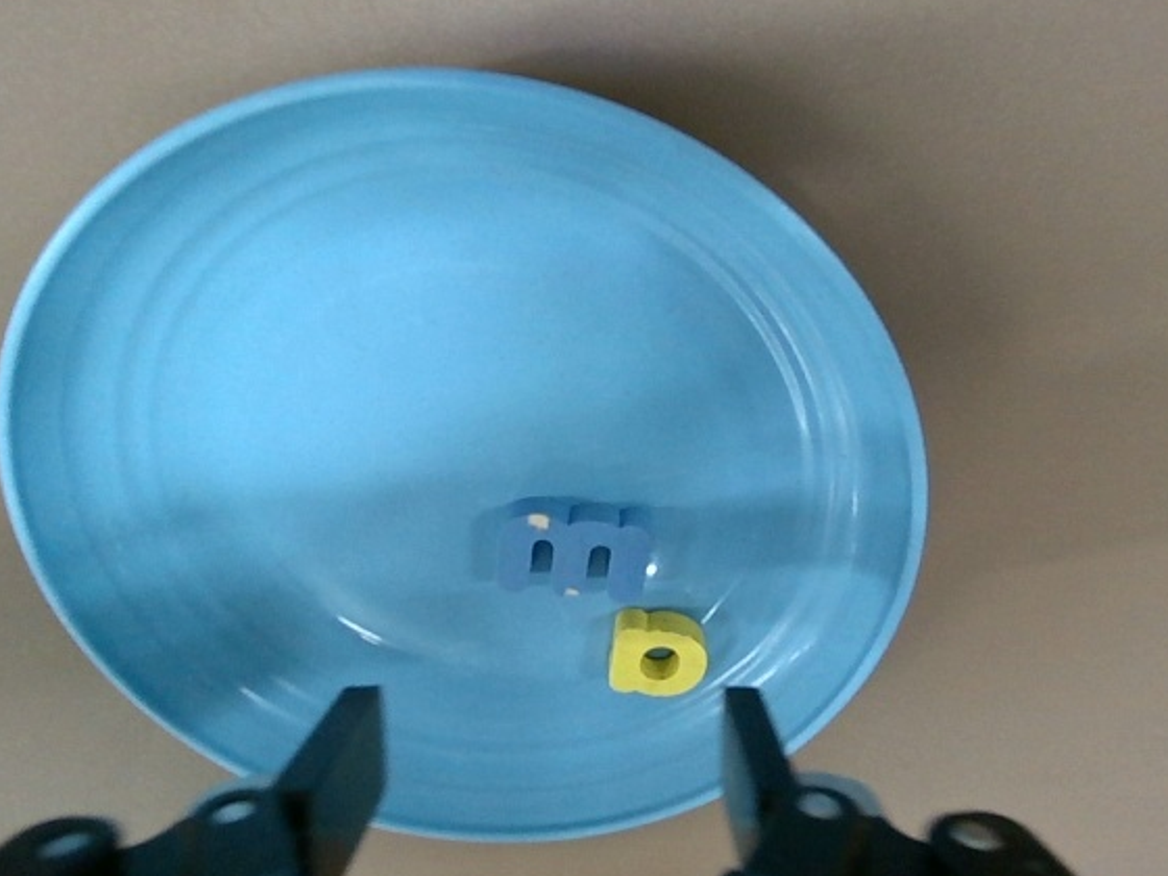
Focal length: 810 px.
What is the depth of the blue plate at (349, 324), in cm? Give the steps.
Real span ≈ 18.8 cm
Opposite edges: (24, 288), (899, 616)
Span in the image = sqrt((899 - 24)^2 + (616 - 288)^2) = 934 px
Distance from the camera = focal length * real span / span in the image = 810 * 18.8 / 934 = 16.3 cm
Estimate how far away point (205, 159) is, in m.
0.143
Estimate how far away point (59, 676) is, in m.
0.232
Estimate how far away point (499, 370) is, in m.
0.179
